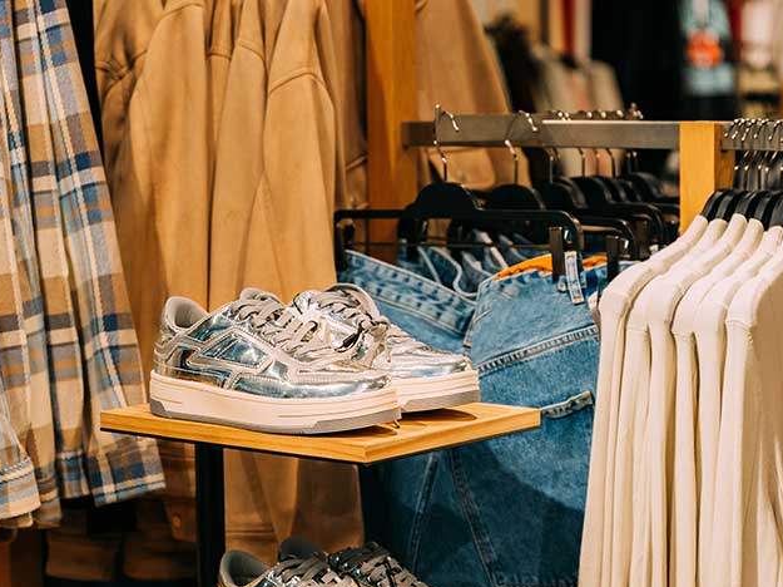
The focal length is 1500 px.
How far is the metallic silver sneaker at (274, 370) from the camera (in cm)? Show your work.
Edges: (148, 375), (401, 413)
Actual size across the line of sight ≈ 27.5 cm
Size in pixels = √((401 − 148)² + (413 − 375)²) = 256 px
Distance = focal length × actual size / size in pixels = 1500 × 27.5 / 256 = 161.1 cm
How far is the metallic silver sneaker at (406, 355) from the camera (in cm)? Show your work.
Edges: (297, 295), (466, 404)
Actual size across the line of sight ≈ 22.9 cm
Size in pixels = √((466 − 297)² + (404 − 295)²) = 201 px
Distance = focal length × actual size / size in pixels = 1500 × 22.9 / 201 = 170.9 cm
